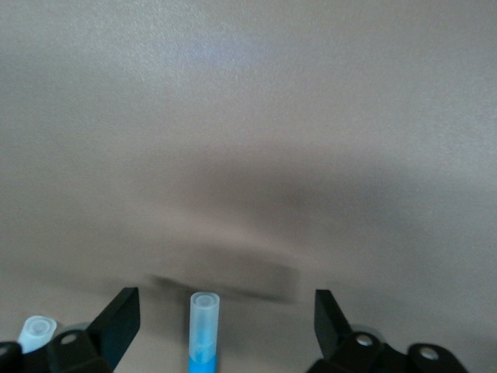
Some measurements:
For alignment with the blue marker near (204, 303), is a rightward move of the end effector required? Write 1 for yes and 0 for no. Answer: 0
For the blue marker near (204, 303), give the up-or-down offset from the gripper's boresight in the wrist image. (Unit: inches) Answer: 0.1 inches down
Quick one: depth of the blue marker near (204, 303) (inches)? Answer: Approx. 6.4 inches
